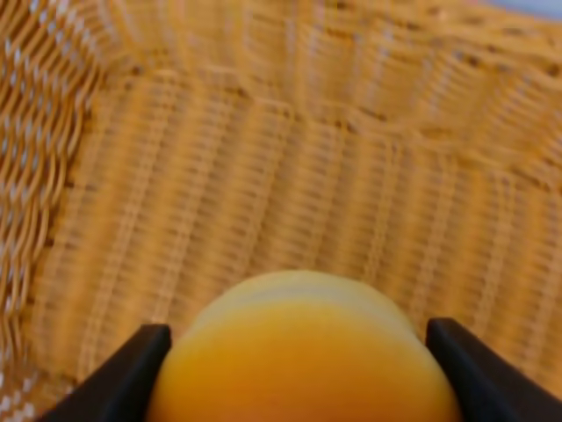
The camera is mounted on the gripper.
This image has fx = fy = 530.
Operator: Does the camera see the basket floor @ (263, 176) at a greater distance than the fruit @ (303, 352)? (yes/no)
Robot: yes
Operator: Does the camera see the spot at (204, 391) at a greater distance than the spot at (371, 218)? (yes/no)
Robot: no
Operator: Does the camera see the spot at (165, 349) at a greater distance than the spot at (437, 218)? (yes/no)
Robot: no
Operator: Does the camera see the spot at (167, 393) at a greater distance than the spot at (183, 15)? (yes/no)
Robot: no
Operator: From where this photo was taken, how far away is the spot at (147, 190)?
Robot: 8.4 inches
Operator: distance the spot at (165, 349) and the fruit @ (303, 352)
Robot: 1.5 inches
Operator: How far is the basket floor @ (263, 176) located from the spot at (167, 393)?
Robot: 5.1 inches
